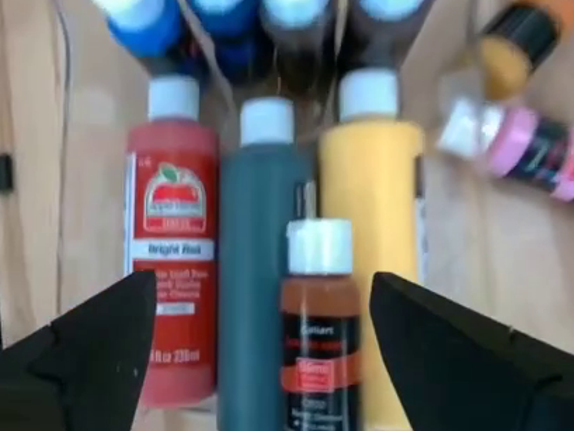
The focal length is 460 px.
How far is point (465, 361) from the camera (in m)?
0.071
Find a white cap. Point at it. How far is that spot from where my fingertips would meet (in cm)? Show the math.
Where the fingertips would meet: at (266, 289), depth ≈ 10.9 cm
White cap: at (320, 236), depth ≈ 18.1 cm
Ahead = object depth - fingertip depth = 18.1 - 10.9 = 7.2 cm
Right of the fingertips ≈ 2.9 cm
Down from the fingertips ≈ -0.9 cm
Straight-line distance = √(ahead² + right² + down²) = √(7.2² + 2.9² + (-0.9)²) = 7.8 cm
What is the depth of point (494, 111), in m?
0.216
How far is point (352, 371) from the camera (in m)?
0.178
